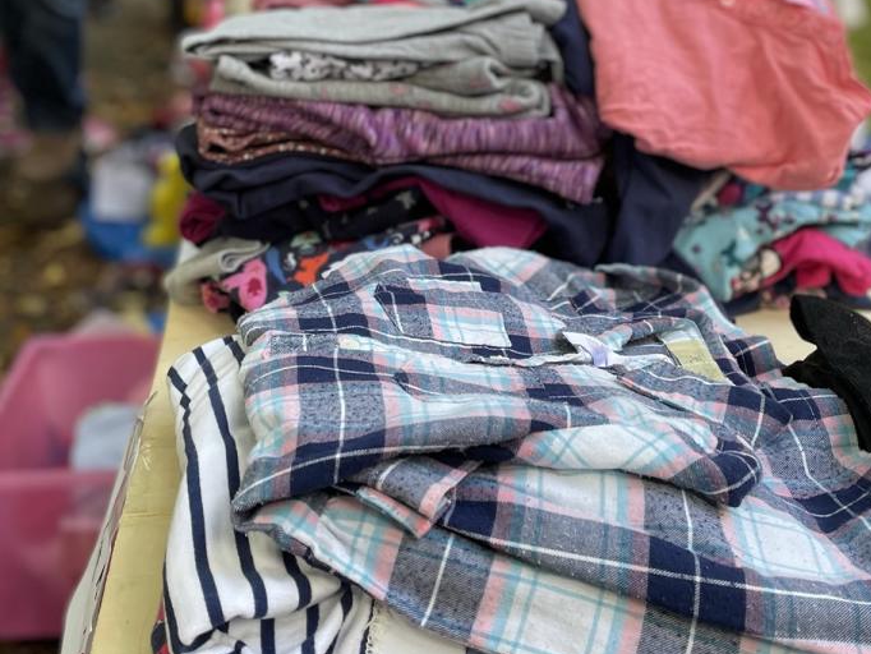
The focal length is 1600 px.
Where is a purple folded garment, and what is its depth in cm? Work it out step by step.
Position in the image: (428, 136)
Edge pixels: (198, 113), (600, 155)
Span in the image = sqrt((600 - 198)^2 + (155 - 113)^2) = 404 px
Physical span ≈ 28.9 cm
Distance from the camera = focal length * physical span / span in the image = 1600 * 28.9 / 404 = 114.5 cm
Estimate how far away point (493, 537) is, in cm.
86.9
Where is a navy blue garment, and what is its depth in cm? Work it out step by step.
Position in the image: (360, 179)
Edge pixels: (180, 164), (605, 221)
Span in the image = sqrt((605 - 180)^2 + (221 - 164)^2) = 429 px
Physical span ≈ 30.4 cm
Distance from the camera = focal length * physical span / span in the image = 1600 * 30.4 / 429 = 113.4 cm
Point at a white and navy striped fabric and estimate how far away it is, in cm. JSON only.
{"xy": [277, 594], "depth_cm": 85.6}
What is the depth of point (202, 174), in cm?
113.5
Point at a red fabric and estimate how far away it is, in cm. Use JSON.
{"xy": [715, 51], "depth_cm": 118.0}
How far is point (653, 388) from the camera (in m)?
0.963
